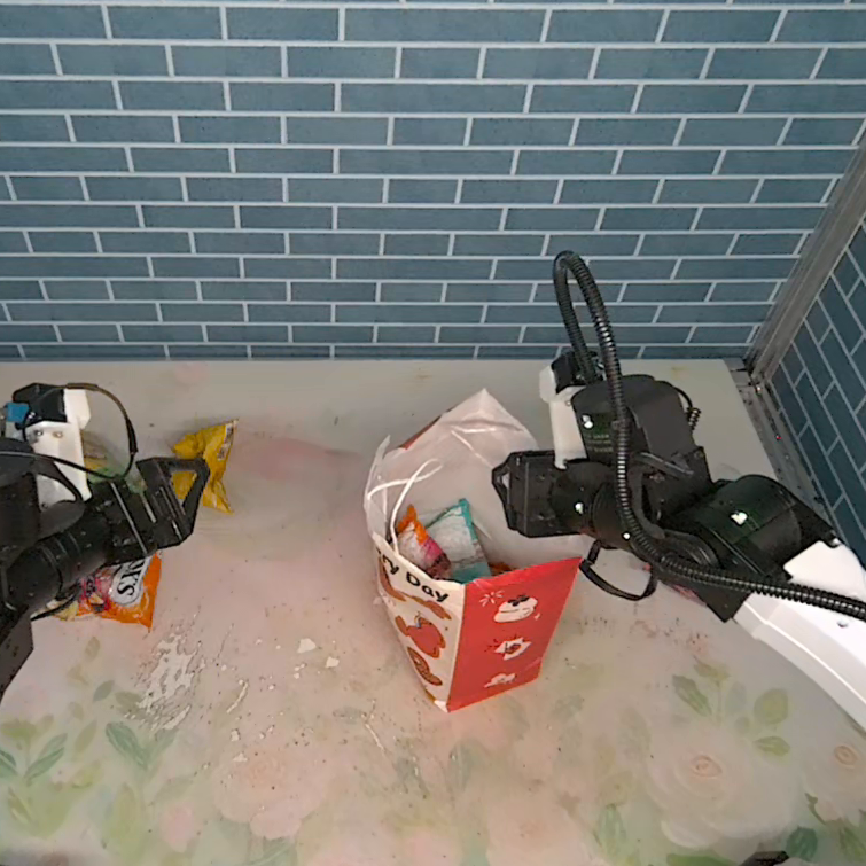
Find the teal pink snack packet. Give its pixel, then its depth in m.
(451, 543), 0.968 m
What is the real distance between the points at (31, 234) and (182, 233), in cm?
20.0
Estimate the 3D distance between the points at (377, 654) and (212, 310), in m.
0.56
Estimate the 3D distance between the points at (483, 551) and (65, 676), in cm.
48.8
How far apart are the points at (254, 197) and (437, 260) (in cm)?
26.0
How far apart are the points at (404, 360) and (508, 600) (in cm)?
59.6
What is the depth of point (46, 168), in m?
1.05
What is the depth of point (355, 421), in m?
1.18
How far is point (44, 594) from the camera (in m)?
0.57
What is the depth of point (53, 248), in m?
1.14
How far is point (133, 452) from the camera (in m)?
0.59
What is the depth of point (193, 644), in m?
0.96
